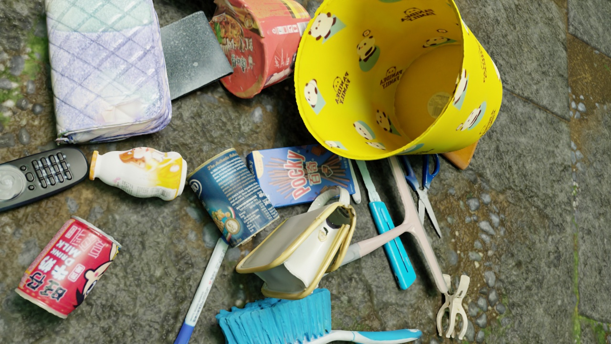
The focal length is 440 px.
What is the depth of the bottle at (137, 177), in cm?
53.8
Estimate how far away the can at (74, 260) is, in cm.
48.1
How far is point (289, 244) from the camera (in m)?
0.528
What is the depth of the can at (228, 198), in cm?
57.1
